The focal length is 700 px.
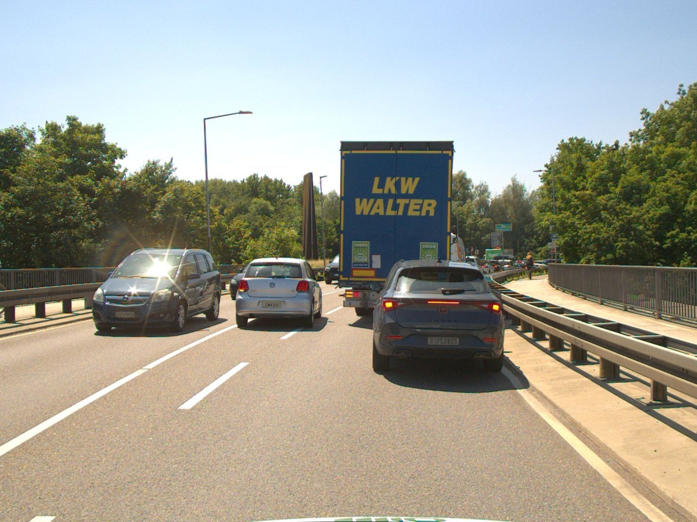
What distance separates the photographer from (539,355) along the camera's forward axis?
10.1m

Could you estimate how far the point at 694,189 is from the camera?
48296 mm

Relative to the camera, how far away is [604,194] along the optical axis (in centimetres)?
5176

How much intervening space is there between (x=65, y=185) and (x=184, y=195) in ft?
19.2

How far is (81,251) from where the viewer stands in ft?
111

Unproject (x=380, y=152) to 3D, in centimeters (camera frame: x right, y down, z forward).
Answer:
(74, -237, 1603)

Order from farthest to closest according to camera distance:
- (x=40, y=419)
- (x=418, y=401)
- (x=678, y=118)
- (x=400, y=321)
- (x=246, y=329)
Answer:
(x=678, y=118), (x=246, y=329), (x=400, y=321), (x=418, y=401), (x=40, y=419)

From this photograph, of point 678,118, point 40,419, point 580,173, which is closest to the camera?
point 40,419

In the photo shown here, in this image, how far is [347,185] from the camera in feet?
53.0

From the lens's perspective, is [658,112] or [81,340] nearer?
[81,340]

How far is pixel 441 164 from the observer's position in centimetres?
1584

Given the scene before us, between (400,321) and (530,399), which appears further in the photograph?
(400,321)

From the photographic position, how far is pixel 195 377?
28.7 feet

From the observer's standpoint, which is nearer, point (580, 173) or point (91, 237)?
point (91, 237)

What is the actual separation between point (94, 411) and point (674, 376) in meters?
5.22

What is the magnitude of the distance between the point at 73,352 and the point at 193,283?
4.11 metres

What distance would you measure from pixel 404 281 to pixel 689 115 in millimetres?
72003

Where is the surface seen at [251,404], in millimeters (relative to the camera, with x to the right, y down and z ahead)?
(-976, 1379, 7077)

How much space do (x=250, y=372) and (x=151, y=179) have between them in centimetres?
3231

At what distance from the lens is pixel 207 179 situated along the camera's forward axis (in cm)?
3730

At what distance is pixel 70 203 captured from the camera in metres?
33.0

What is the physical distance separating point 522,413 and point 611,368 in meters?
1.68

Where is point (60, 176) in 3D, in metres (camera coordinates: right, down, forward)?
(-15.16, -4.22, 37.07)
